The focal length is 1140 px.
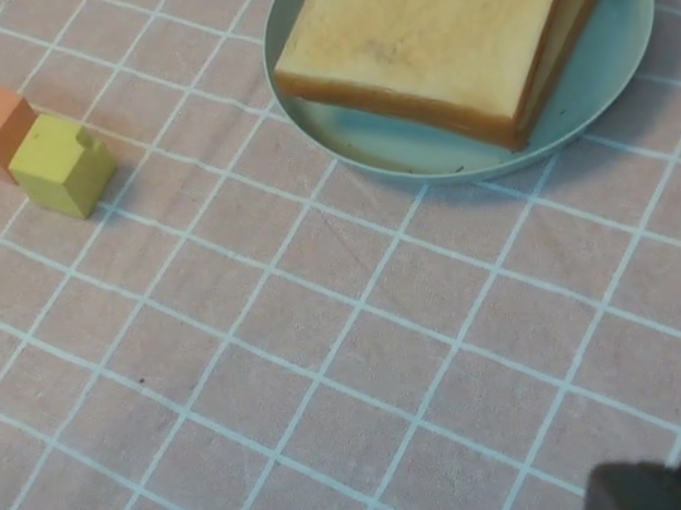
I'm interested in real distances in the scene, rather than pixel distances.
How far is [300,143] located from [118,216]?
0.326 feet

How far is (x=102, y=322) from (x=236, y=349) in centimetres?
7.1

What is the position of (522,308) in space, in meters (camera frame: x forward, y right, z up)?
(0.510, 0.078, -0.023)

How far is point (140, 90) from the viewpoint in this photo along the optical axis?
2.013 feet

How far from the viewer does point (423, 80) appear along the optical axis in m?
0.526

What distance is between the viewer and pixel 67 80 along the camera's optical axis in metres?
0.627

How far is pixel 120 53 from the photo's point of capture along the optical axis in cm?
62.9

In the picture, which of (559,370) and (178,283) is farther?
(178,283)

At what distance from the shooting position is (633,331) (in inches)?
19.52

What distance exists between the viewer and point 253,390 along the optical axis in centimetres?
51.1

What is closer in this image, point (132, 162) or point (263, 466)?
point (263, 466)

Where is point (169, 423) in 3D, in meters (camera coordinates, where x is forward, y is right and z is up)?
(0.510, -0.077, -0.076)

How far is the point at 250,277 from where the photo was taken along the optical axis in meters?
0.542

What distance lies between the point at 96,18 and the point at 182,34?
57mm

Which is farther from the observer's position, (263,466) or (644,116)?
(644,116)

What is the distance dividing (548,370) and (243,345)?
135mm

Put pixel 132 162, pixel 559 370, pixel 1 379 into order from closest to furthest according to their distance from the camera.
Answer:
pixel 559 370 < pixel 1 379 < pixel 132 162

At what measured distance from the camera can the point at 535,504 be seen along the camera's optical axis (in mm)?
465

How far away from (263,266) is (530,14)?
0.548 feet

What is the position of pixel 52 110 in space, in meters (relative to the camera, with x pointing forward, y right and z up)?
(0.618, -0.158, 0.080)

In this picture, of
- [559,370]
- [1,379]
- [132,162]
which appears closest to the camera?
[559,370]

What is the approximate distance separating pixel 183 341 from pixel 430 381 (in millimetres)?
116

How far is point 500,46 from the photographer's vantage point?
0.529 metres
